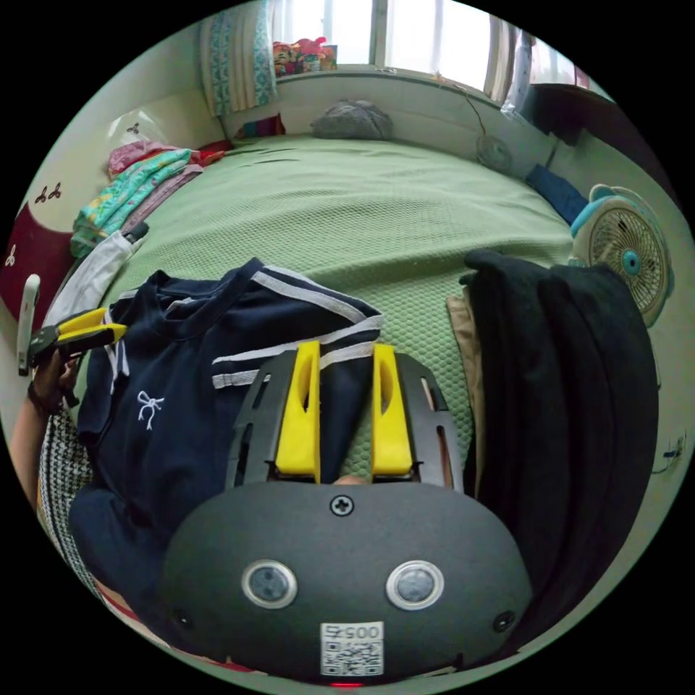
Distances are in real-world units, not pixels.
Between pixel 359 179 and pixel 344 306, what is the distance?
382 millimetres

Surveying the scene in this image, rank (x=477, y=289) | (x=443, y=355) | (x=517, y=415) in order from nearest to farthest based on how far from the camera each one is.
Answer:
(x=517, y=415)
(x=477, y=289)
(x=443, y=355)

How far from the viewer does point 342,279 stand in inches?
7.68

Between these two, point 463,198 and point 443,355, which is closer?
point 443,355

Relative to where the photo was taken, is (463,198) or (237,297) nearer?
(237,297)

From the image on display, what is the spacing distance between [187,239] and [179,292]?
14.4 cm

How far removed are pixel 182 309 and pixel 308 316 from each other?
6.01 inches

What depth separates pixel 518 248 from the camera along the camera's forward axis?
0.739 feet

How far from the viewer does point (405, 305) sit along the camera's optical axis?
188 millimetres

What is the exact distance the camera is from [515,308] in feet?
0.298

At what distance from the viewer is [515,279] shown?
0.315ft

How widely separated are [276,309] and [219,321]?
0.065m

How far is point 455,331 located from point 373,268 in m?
0.101

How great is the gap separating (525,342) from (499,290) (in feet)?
0.124

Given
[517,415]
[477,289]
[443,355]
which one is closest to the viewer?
[517,415]

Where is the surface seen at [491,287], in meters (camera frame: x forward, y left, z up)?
(0.112, -0.096, 0.044)

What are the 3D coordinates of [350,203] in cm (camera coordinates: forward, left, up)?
(27.6, -0.2, 24.0)

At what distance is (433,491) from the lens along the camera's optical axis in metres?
0.046

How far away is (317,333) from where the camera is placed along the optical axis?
0.528 ft

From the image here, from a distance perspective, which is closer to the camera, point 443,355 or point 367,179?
point 443,355

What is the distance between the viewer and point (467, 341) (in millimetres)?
163

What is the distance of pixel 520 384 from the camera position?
0.266ft

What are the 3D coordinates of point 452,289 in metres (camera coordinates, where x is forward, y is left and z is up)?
(0.193, -0.110, 0.066)
